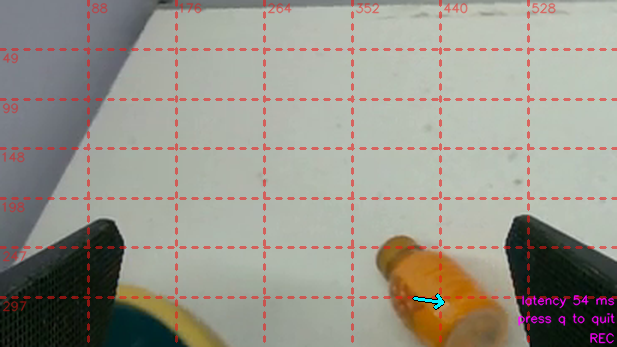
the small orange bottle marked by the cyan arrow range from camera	0.47 metres
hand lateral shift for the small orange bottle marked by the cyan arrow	right 0.09 metres
